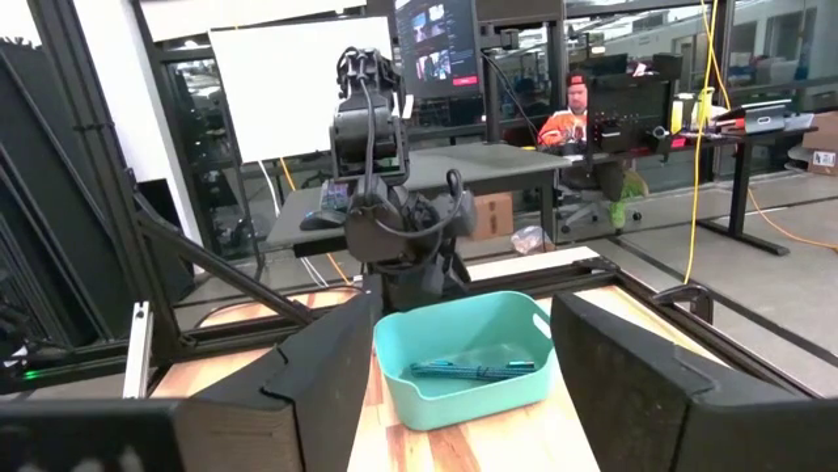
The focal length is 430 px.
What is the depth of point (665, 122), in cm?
225.6
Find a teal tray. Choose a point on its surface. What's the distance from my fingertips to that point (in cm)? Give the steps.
Where the fingertips would meet: pixel (469, 307), depth ~ 10.9 cm
Teal tray: pixel (487, 329), depth ~ 53.7 cm
Ahead = object depth - fingertip depth = 53.7 - 10.9 = 42.8 cm
Right of the fingertips ~ 6.5 cm
Down from the fingertips ~ 10.1 cm
Straight-line distance = sqrt(ahead**2 + right**2 + down**2) = sqrt(42.8**2 + 6.5**2 + 10.1**2) = 44.5 cm
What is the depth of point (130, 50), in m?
2.77
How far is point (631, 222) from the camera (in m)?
3.38
